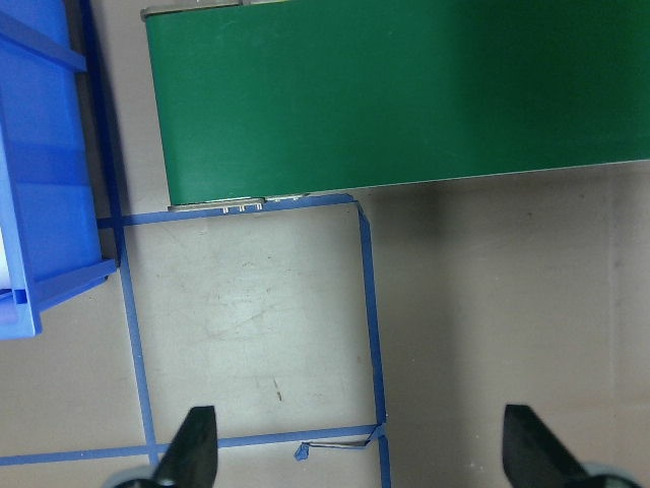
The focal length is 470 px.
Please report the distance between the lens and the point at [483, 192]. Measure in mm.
Its depth is about 455mm.
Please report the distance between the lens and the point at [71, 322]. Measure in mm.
Its depth is about 471mm.
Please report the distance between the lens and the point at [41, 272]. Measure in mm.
Its depth is about 358mm.
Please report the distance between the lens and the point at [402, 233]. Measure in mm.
Its depth is about 460mm.
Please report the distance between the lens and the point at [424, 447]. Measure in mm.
Its depth is about 488mm.
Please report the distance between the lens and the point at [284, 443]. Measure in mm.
Its depth is about 487mm.
